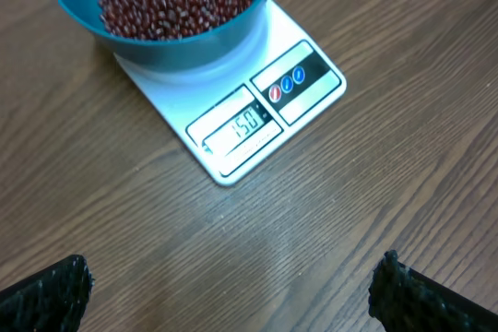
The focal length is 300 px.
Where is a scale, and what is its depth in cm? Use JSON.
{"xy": [236, 104], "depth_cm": 26.3}
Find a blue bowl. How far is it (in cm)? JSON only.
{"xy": [168, 55], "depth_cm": 20.2}
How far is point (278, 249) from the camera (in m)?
0.252
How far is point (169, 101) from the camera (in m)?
0.262
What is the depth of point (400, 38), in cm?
30.2
